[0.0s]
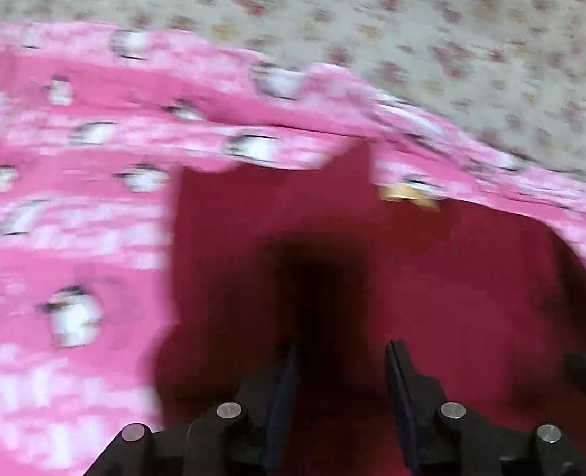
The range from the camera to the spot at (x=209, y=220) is 24 cm.
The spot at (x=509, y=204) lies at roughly 37 cm from the camera.
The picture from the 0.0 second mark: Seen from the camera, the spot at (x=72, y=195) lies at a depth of 23 cm.
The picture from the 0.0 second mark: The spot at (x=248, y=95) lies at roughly 32 cm from the camera.
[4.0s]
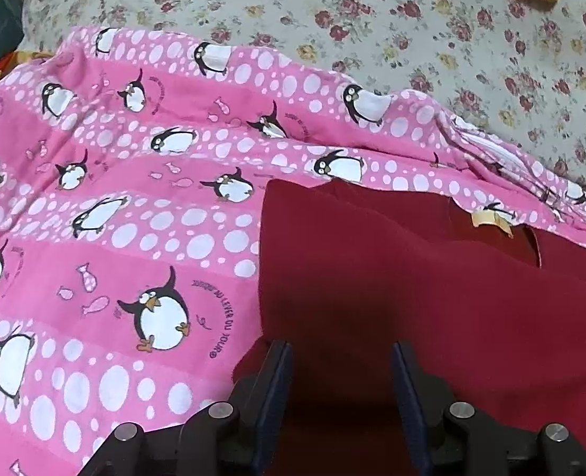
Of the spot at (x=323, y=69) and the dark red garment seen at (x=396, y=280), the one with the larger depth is the spot at (x=323, y=69).
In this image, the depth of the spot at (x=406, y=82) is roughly 34 cm.
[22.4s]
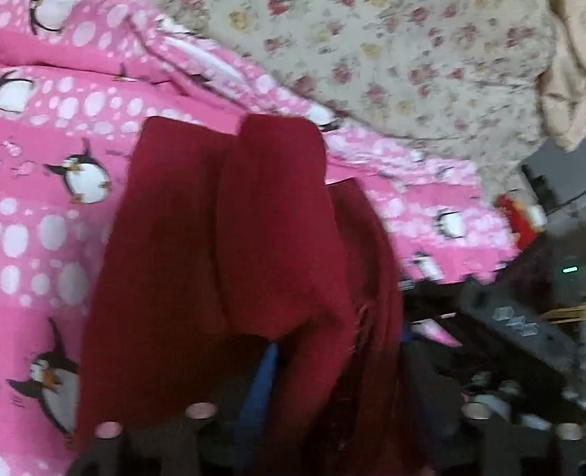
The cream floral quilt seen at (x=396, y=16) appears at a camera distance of 35 cm.
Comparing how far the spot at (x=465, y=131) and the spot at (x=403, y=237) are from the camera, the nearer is the spot at (x=403, y=237).
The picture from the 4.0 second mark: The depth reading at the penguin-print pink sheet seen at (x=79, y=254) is 20 cm.
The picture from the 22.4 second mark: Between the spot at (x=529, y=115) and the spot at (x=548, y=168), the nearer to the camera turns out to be the spot at (x=529, y=115).
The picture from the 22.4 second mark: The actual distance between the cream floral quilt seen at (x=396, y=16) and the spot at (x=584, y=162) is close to 89 cm.
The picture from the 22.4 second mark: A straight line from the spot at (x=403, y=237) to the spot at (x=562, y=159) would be 87 cm long.
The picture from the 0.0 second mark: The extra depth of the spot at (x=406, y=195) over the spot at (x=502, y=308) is 8 cm.
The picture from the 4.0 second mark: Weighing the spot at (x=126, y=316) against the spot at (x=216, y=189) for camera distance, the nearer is the spot at (x=126, y=316).
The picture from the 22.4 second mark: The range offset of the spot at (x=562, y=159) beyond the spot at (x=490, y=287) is 65 cm.
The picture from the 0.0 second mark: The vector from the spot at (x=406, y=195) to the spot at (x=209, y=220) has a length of 18 cm.
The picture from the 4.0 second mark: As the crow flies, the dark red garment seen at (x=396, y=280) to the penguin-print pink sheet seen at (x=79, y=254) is 22 cm.
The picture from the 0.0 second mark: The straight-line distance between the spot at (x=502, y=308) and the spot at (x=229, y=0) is 44 cm.
